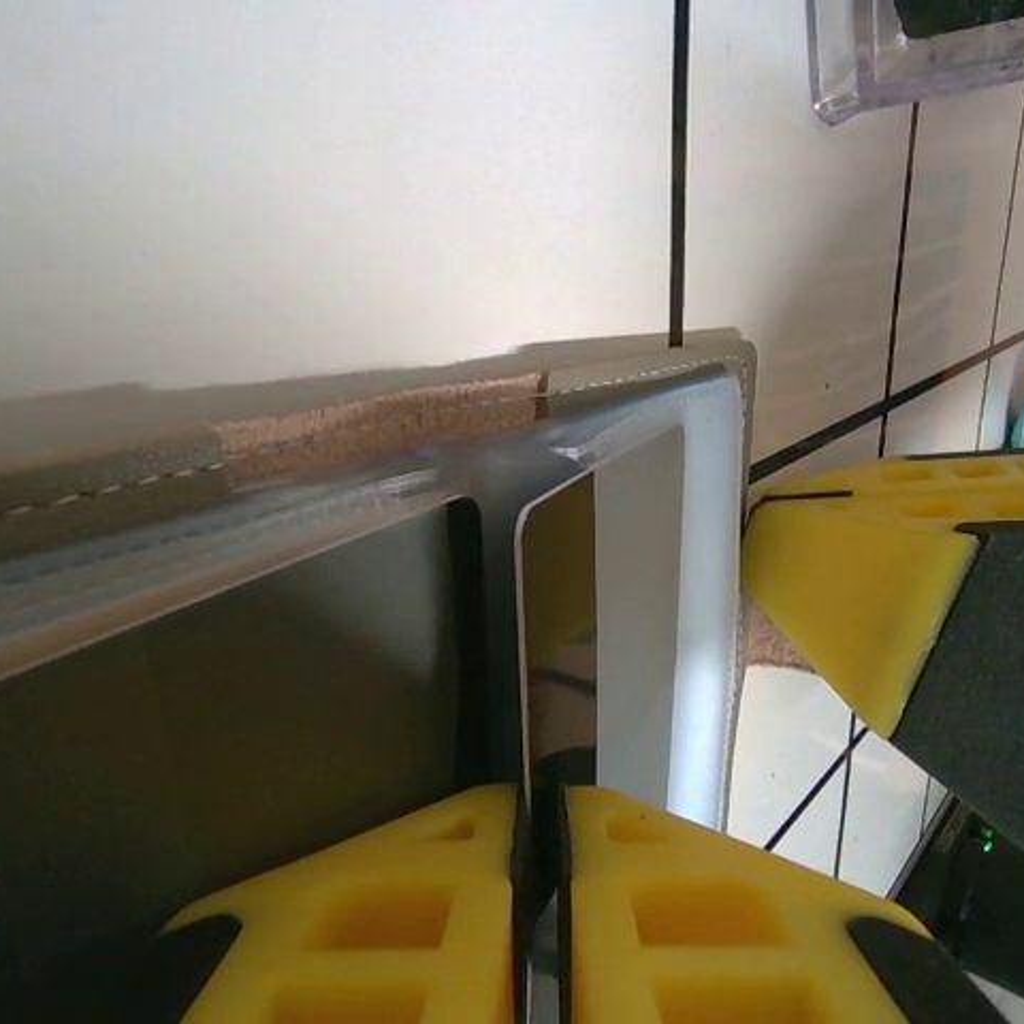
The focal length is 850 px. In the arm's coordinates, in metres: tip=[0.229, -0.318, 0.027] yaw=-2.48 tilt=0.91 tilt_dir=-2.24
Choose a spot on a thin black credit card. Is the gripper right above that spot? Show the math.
Thin black credit card: at (555, 617)
Where the gripper would land: (544, 824)
Error right in the image: about 0.008 m
Error up in the image: about 0.022 m
Image right, in the arm's axes = (cos(yaw), sin(yaw)) = (cos(-2.48), sin(-2.48)) = (-0.789, -0.614)
Image up, in the arm's axes = (-sin(yaw), cos(yaw)) = (0.614, -0.789)
Move = error right * image right + error up * image up = 0.008 * (-0.789, -0.614) + 0.022 * (0.614, -0.789) = (0.007, -0.022) m
Goal = tip + move = (0.229, -0.318) + (0.007, -0.022) = (0.236, -0.340) m
Length of the move = sqrt(0.007^2 + (-0.022)^2) = 0.023 m
Lined up (within 0.02 m)? 0.023 >= 0.02, so no
